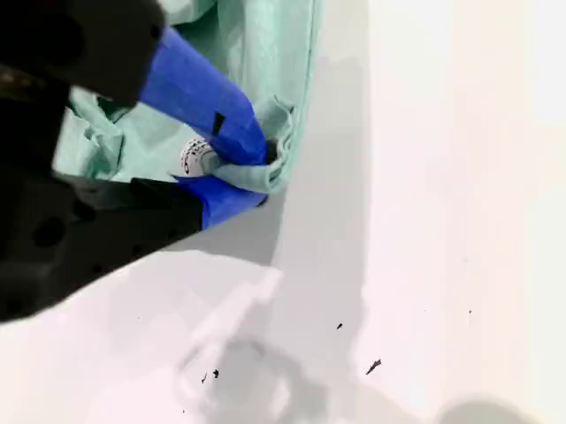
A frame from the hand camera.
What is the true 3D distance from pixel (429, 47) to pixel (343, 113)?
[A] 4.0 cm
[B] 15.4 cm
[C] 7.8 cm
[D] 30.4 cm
A
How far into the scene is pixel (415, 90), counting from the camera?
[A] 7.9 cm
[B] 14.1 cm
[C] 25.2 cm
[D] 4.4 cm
B
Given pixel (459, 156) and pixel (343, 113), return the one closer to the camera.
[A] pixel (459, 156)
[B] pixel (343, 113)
A
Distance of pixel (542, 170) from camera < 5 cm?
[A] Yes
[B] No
B
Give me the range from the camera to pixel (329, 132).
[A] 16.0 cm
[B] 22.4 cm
A
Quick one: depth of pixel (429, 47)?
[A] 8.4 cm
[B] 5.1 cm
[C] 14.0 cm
C
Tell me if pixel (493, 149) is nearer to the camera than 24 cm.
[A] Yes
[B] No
A
